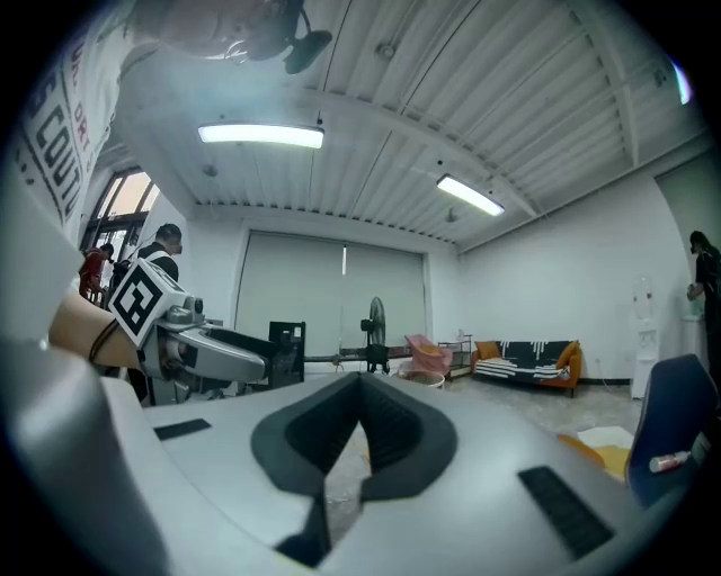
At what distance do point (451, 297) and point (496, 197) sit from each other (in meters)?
2.14

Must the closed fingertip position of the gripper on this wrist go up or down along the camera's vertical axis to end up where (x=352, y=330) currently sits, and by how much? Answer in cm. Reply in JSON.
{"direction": "down", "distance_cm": 66.5}

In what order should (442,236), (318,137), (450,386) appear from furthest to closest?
(442,236) > (450,386) > (318,137)

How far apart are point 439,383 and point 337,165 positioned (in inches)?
107.38

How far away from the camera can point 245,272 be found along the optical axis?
8.027 ft

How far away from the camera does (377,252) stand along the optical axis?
331.6cm

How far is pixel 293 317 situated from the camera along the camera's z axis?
261.2cm

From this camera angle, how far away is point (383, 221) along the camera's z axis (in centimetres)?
301.2

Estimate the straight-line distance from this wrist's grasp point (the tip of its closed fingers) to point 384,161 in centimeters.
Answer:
227.7

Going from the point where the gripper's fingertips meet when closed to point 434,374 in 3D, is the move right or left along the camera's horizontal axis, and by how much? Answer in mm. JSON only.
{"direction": "right", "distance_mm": 847}

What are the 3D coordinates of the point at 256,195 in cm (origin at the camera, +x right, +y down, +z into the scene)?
(-167.4, -146.4, 218.1)

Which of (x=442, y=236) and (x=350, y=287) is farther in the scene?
(x=442, y=236)

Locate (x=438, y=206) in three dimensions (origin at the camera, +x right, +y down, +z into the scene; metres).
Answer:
(1.223, -1.355, 2.484)

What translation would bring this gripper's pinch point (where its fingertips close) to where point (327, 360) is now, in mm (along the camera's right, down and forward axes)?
(-604, 1141, 2561)

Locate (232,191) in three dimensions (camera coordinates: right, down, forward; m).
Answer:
(-2.022, -1.502, 2.013)

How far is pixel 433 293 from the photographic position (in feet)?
10.85

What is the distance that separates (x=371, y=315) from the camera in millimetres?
2302

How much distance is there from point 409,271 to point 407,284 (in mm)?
280

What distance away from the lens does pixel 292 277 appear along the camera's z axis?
2.71 meters

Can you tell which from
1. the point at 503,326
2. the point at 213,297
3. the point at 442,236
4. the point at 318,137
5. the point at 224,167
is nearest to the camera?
the point at 318,137

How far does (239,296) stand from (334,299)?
1571 mm

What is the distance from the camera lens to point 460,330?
313.0 cm

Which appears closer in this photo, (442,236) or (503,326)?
(503,326)

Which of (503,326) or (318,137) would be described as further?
(503,326)

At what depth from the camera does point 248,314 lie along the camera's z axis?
2367 millimetres

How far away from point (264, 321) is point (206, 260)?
4.507ft

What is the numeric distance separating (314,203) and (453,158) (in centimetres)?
205.0
